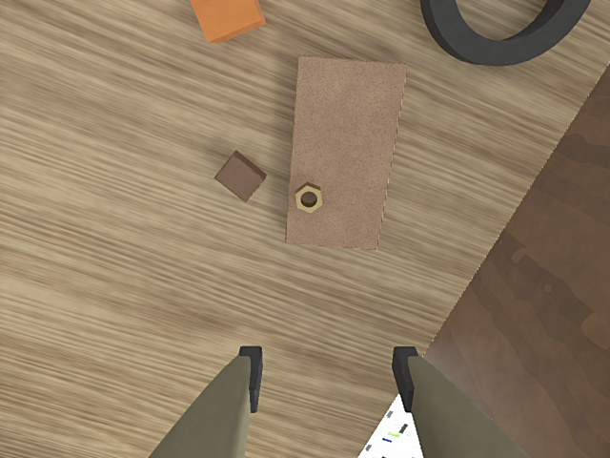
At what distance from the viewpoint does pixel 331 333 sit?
15.64 inches

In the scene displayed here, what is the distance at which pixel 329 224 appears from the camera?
1.078 ft

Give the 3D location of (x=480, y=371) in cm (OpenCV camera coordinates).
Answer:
(36.8, 29.8, 85.6)

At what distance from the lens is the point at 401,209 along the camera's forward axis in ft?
1.135

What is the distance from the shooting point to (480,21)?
0.950 ft

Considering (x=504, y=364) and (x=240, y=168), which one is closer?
(x=240, y=168)

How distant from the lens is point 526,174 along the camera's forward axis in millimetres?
333

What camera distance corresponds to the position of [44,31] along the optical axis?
0.964 feet

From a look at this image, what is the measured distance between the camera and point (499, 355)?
0.818m

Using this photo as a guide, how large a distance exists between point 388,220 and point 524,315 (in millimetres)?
591

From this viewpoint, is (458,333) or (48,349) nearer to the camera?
(48,349)

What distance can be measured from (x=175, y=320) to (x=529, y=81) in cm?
36.2

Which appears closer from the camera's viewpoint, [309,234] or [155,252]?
[309,234]

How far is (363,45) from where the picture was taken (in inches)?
11.65

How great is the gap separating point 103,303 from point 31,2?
9.82 inches

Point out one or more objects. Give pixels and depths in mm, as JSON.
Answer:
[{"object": "block", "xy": [240, 176], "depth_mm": 317}, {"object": "nut", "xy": [306, 205], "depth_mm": 315}, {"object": "box", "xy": [343, 149], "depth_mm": 305}]

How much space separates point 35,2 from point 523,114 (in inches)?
14.36

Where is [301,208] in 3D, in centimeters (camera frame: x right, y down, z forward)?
(-0.3, -1.6, 31.2)
